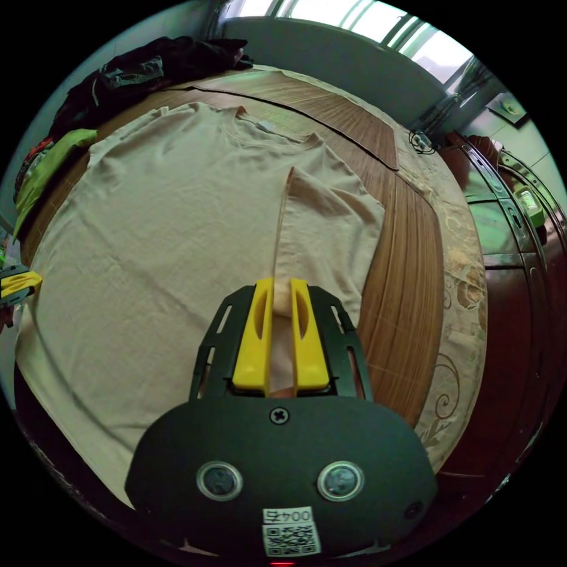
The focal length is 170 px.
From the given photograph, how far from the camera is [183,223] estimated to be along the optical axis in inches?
6.56

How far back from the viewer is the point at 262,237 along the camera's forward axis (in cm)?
18.6

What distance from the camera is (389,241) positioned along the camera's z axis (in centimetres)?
25.0

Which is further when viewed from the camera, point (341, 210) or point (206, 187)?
point (341, 210)

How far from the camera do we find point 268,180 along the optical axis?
0.21 m

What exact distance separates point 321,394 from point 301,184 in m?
0.24

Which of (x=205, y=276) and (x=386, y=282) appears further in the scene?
(x=386, y=282)

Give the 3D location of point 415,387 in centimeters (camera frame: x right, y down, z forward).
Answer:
(21.6, 16.7, 18.7)

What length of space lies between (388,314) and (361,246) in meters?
0.10

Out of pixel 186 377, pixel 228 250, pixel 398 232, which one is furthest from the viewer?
pixel 398 232

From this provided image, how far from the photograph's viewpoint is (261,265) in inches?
6.99

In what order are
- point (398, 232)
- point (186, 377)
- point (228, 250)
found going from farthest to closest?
point (398, 232), point (228, 250), point (186, 377)

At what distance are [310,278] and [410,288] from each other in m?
0.19

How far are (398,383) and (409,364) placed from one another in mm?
35

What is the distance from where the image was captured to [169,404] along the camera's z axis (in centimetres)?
11.3

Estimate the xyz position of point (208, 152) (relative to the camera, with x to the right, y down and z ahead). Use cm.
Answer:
(-11.8, -20.8, 20.2)

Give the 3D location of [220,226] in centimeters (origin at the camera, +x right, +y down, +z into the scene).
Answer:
(-7.1, -6.6, 17.7)

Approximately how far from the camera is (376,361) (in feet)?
0.61

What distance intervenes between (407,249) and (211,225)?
0.33 meters

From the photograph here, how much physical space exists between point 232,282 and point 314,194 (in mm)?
166

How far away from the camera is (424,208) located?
0.33 meters

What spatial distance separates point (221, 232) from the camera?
0.18m

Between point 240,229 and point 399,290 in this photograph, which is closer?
point 240,229
